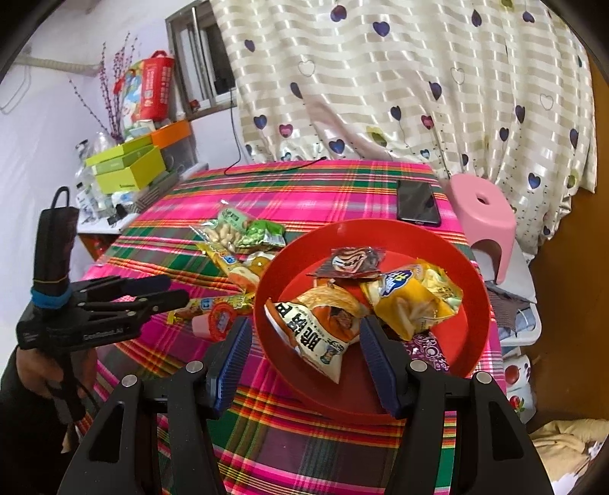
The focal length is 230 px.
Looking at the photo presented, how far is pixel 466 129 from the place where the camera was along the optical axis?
487 mm

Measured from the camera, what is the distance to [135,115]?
585mm

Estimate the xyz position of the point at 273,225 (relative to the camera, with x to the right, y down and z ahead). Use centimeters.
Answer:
(-4.6, -4.9, 34.6)

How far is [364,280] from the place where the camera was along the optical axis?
0.22 m

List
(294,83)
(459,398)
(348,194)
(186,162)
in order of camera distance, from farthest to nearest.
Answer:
(186,162) > (294,83) > (348,194) > (459,398)

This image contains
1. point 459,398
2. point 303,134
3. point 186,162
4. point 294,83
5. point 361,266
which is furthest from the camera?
point 186,162

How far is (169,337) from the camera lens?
24.3 centimetres

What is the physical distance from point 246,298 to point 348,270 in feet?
0.37

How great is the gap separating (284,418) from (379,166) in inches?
22.81

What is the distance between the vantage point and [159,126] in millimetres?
654

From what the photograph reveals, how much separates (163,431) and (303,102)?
0.82 m

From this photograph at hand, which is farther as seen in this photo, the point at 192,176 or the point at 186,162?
the point at 186,162

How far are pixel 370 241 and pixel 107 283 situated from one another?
1.024 ft

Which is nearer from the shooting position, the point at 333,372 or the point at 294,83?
the point at 333,372

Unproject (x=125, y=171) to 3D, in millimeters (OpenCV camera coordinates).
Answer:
(-555, -272, 533)

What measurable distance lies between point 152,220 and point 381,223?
54.3 cm

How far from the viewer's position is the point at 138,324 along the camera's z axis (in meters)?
0.14

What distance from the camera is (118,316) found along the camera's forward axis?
125mm

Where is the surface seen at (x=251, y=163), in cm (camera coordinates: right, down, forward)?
(-18.7, -34.1, 77.3)

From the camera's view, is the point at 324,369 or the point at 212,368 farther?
the point at 324,369

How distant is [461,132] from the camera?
0.51 meters

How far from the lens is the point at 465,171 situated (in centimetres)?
57.3

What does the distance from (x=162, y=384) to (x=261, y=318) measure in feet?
0.43
